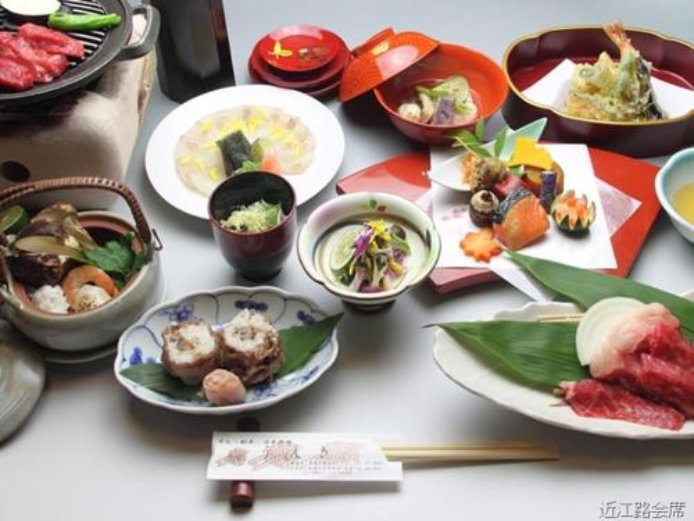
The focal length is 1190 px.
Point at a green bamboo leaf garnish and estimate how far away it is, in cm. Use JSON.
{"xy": [290, 346], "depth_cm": 102.6}
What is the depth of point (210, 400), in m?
0.981
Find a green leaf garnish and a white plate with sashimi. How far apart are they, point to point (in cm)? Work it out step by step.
Green leaf garnish: pixel (523, 349), depth ≈ 100.3 cm
White plate with sashimi: pixel (243, 143), depth ≈ 118.7 cm
Offset in the image plane ≈ 31.7 cm
Depth offset = 118.7 - 100.3 = 18.4 cm
Distance = √(offset in the image plane² + depth offset²) = √(31.7² + 18.4²) = 36.7 cm
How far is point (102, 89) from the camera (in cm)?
112.5
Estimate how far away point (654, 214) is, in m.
1.140
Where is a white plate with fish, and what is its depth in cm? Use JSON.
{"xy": [219, 320], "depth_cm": 106.2}
